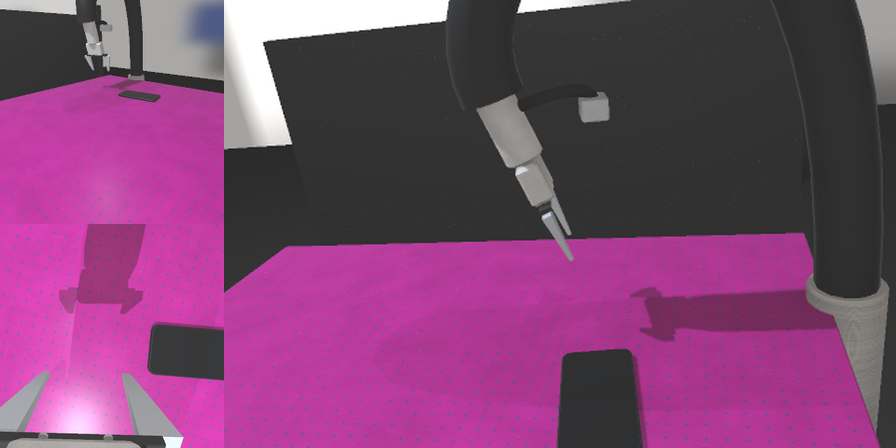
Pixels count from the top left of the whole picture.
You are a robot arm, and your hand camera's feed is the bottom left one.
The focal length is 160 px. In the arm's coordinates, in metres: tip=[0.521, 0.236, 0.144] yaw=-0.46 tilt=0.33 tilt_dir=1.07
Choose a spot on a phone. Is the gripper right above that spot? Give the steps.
Phone: at (197, 353)
Going straight down, the gripper lands at: (89, 357)
Gap right in the image ≈ 0.166 m
Gap up in the image ≈ 0.011 m
Image right, in the arm's axes = (cos(yaw), sin(yaw)) = (cos(-0.46), sin(-0.46)) = (0.896, -0.444)
Image up, in the arm's axes = (-sin(yaw), cos(yaw)) = (0.444, 0.896)
Move = gap right · image right + gap up · image up = 0.166 · (0.896, -0.444) + 0.011 · (0.444, 0.896) = (0.154, -0.064) m
New position = tip + move = (0.521, 0.236) + (0.154, -0.064) = (0.675, 0.172) m
Distance to move = √(0.154² + (-0.064)²) = 0.167 m
Lined up (within 0.02 m)? 0.167 ≥ 0.02, so no
